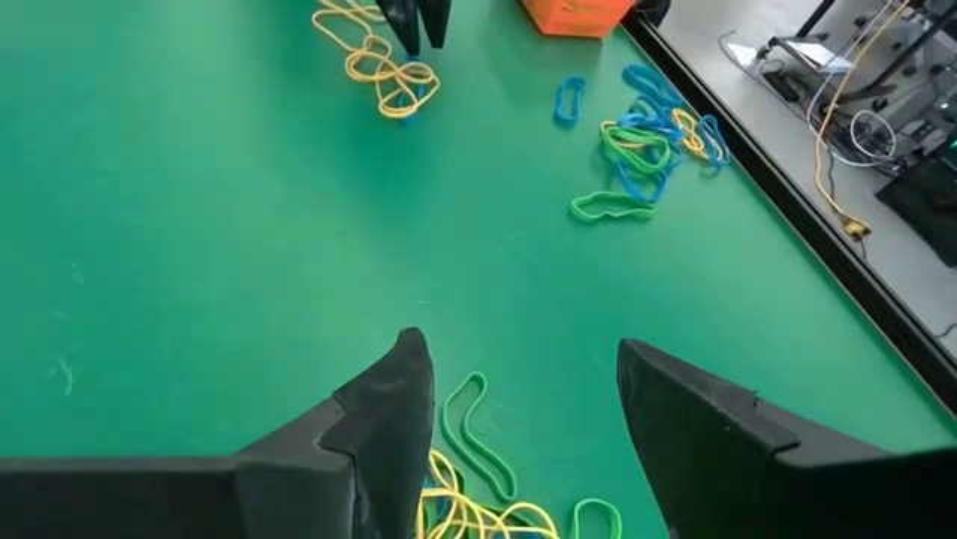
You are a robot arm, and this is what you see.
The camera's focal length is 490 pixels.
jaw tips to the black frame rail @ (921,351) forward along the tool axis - 9.8 inches
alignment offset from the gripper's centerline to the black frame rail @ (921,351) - 13.5 inches right and 5.6 inches down
